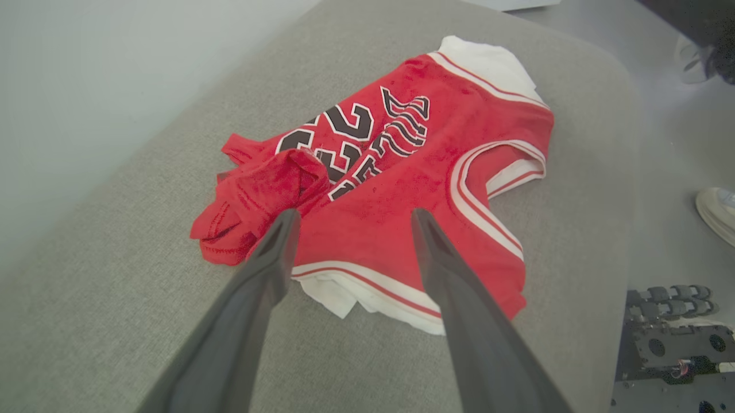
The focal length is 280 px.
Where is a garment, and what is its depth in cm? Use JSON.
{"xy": [432, 141], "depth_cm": 28.2}
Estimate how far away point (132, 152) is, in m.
0.44
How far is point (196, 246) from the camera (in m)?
0.24
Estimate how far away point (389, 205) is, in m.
0.24
